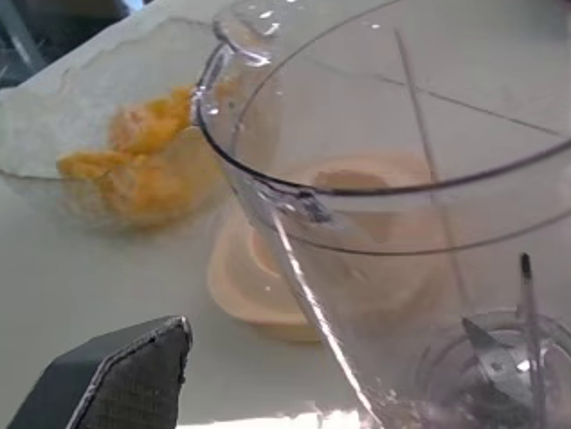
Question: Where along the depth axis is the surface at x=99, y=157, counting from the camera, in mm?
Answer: 495 mm

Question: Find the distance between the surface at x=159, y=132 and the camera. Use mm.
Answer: 494 mm

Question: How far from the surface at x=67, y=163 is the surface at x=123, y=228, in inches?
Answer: 2.3 in

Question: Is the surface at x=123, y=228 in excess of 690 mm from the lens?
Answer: no

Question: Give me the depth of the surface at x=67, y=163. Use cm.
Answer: 48.6 cm

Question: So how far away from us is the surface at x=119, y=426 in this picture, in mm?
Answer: 74 mm

